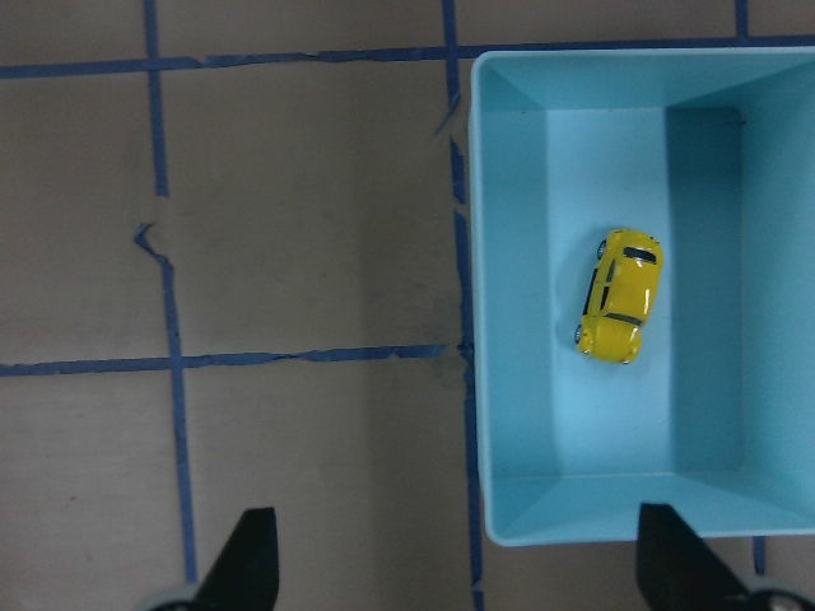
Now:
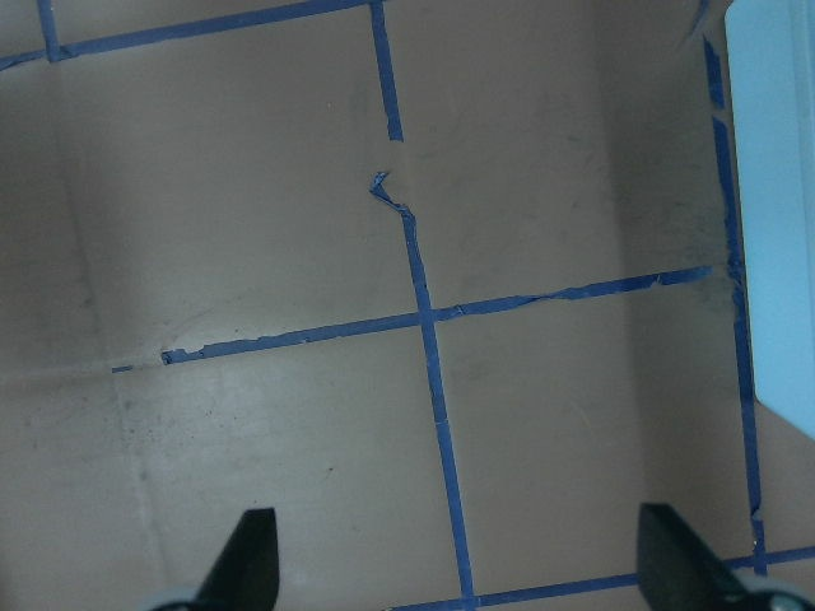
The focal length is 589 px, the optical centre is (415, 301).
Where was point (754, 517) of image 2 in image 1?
[475, 588]
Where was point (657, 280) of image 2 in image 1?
[394, 353]
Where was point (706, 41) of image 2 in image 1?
[452, 142]
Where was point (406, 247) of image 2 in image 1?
[163, 295]
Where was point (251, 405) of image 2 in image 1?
[2, 428]
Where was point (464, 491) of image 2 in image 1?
[199, 534]
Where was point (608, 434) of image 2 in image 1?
[340, 492]
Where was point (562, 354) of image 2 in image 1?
[302, 412]
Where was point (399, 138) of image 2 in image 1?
[164, 194]
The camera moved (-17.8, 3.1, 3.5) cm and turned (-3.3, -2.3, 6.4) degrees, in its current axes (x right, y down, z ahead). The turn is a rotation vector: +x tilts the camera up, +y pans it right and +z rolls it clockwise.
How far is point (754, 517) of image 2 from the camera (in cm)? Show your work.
Same point in image 1: (475, 588)
Lens distortion: small
With the camera's turn undone = (475, 588) rotated by (3.3, 2.3, -6.4) degrees = (526, 539)
Disparity in x = 526 − 754 = -228 px
Pixels from centre = 526 − 415 = 111 px
Depth = (focal length × move right − pixels from centre × move ahead) / disparity = (589 × (-17.8) − 111 × 3.5) / (-228) = (-10484.2 − 388.5) / (-228) = -10872.7 / (-228) = 47.7 cm
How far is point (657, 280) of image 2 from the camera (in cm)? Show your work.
Same point in image 1: (394, 353)
Lens distortion: small
With the camera's turn undone = (394, 353) rotated by (3.3, 2.3, -6.4) degrees = (422, 320)
Disparity in x = 422 − 657 = -235 px
Pixels from centre = 422 − 415 = 7 px
Depth = (focal length × move right − pixels from centre × move ahead) / disparity = (589 × (-17.8) − 7 × 3.5) / (-235) = (-10484.2 − 24.5) / (-235) = -10508.7 / (-235) = 44.7 cm
